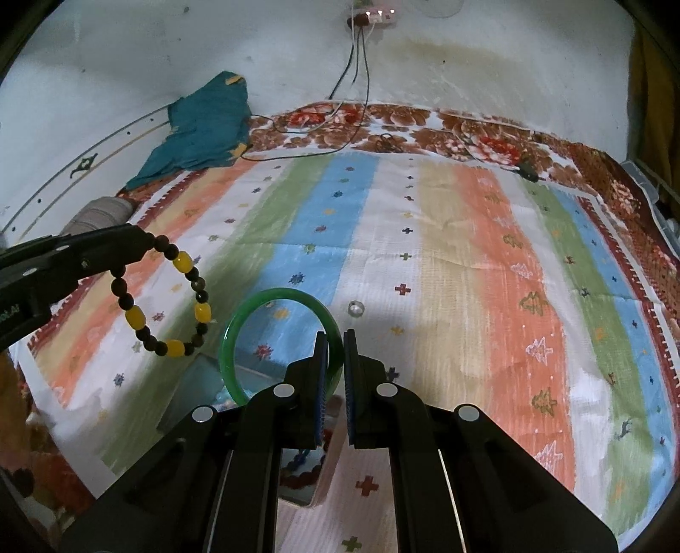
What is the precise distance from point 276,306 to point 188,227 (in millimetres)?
307

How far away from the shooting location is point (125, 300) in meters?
0.107

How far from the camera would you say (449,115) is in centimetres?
71.3

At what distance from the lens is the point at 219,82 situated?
2.616 feet

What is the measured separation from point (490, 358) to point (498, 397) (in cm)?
4.7

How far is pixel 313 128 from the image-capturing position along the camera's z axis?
796mm

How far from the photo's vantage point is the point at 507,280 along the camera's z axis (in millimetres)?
316

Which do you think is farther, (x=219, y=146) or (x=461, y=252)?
(x=219, y=146)

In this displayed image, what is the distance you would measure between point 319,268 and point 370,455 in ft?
0.814

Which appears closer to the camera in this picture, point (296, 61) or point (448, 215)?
point (448, 215)

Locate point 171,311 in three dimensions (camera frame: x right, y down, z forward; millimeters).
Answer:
(-242, 48, 319)

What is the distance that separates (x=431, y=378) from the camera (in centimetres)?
24.0

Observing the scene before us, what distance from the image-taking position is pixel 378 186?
514 millimetres

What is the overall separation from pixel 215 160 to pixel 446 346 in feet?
2.705

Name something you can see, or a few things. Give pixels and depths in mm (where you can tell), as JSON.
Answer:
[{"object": "green bangle", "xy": [231, 328]}, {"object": "small silver ring", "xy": [355, 306]}, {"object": "striped bedspread", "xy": [424, 263], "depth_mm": 349}]

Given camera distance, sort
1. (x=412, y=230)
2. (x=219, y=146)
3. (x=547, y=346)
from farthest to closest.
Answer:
(x=219, y=146) > (x=412, y=230) > (x=547, y=346)

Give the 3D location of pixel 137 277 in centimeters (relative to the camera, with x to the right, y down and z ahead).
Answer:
(-37.4, 0.0, 37.8)

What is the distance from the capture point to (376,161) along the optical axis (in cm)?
60.5
